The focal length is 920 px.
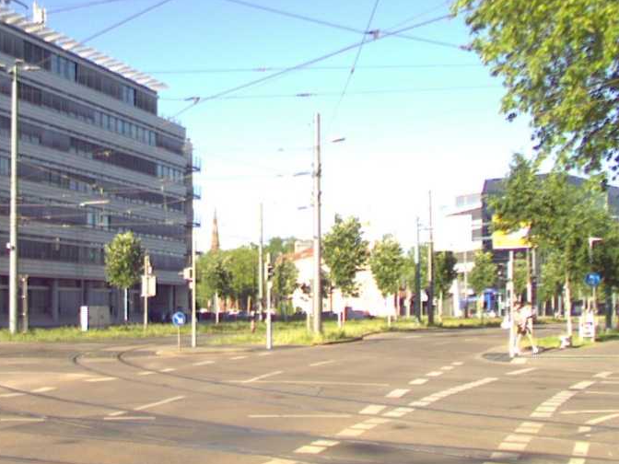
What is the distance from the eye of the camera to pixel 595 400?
575 inches

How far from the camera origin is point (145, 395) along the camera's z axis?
48.9ft

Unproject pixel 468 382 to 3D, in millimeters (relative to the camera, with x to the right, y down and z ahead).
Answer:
(2869, 2759, 18202)

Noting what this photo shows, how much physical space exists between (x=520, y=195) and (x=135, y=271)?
25.1m

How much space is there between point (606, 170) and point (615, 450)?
81.4 ft

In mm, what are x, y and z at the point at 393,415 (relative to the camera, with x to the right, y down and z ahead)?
(1057, 2372, 12587)

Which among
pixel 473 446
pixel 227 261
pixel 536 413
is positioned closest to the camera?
pixel 473 446

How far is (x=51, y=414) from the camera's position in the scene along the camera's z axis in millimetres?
12167

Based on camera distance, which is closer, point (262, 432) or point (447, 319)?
point (262, 432)

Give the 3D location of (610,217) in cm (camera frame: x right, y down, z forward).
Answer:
(1698, -71, 5909)

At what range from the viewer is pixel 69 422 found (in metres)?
11.1

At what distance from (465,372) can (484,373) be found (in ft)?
1.32

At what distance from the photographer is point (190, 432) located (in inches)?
411

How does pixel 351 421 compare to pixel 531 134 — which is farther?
pixel 531 134

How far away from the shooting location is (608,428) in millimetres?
11560

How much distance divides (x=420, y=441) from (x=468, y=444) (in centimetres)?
53

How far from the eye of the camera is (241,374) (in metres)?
20.0

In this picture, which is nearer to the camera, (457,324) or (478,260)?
(457,324)

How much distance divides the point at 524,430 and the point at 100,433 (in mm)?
4890

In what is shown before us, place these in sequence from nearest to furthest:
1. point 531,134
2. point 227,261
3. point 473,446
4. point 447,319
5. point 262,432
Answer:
1. point 473,446
2. point 262,432
3. point 531,134
4. point 227,261
5. point 447,319

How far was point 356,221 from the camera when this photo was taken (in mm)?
51134

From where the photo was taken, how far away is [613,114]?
33432mm

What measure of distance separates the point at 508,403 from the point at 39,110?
68.9m
